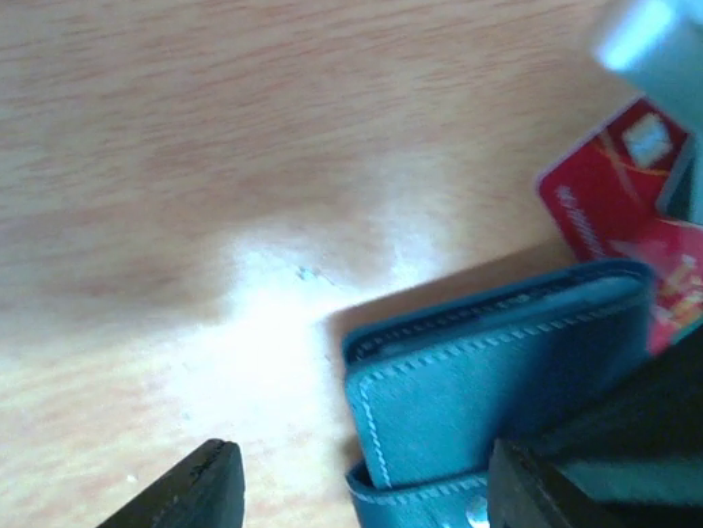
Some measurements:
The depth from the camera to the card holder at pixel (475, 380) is 121 millimeters.
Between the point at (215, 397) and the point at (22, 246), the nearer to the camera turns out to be the point at (22, 246).
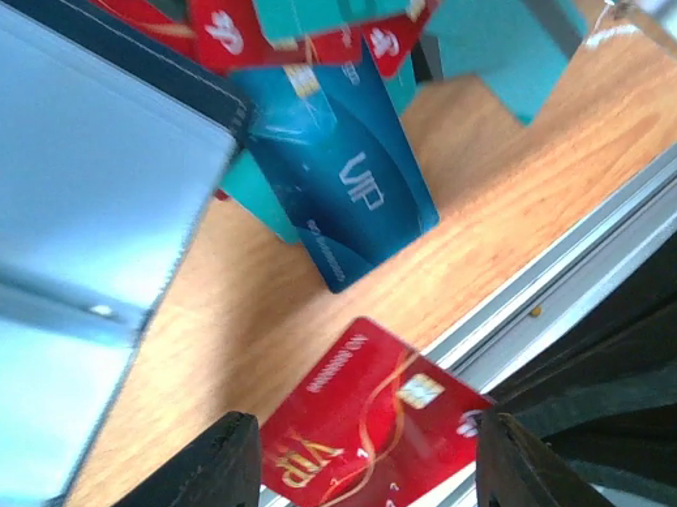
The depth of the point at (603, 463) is 118 millimeters.
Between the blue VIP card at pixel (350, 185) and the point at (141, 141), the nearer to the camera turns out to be the point at (141, 141).
